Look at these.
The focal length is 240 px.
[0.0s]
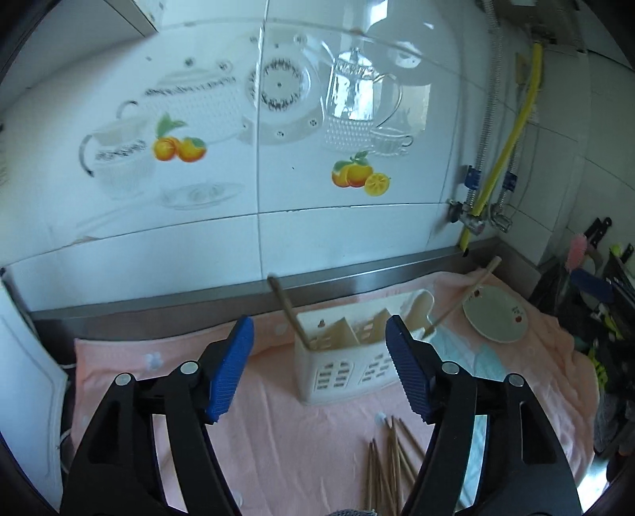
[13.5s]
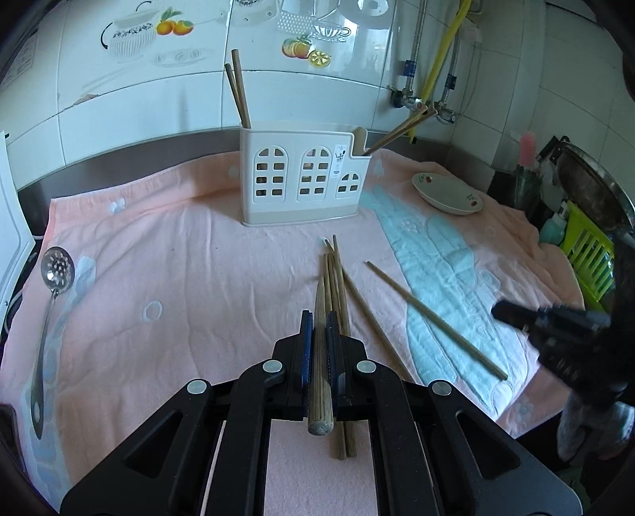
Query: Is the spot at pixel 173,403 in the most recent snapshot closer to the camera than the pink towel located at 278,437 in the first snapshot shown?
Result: Yes.
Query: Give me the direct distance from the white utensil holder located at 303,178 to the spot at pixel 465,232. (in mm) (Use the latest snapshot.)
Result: Roughly 338 millimeters.
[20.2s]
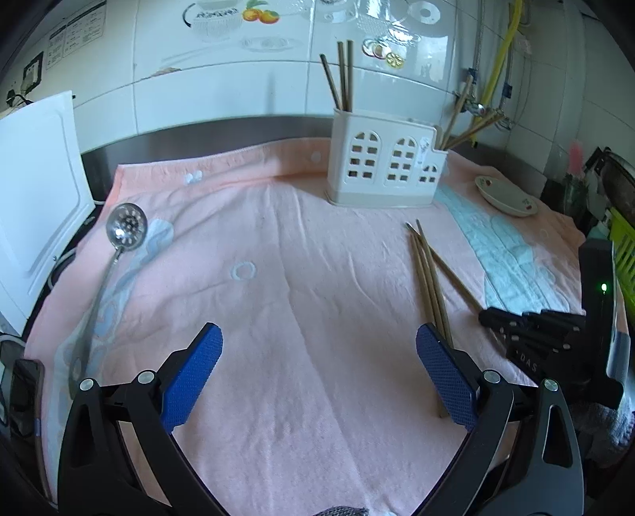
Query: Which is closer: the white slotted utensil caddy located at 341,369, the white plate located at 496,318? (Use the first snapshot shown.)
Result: The white slotted utensil caddy.
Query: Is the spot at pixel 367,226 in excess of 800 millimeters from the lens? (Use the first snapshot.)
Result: No.
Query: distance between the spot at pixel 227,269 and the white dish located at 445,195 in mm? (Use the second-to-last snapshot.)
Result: Roughly 523 millimeters.
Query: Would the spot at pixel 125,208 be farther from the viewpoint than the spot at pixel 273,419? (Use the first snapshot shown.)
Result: No.
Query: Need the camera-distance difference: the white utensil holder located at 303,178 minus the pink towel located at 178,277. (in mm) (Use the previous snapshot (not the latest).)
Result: Roughly 73 millimeters.
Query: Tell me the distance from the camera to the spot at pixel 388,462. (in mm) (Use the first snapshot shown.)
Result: Roughly 231 millimeters.
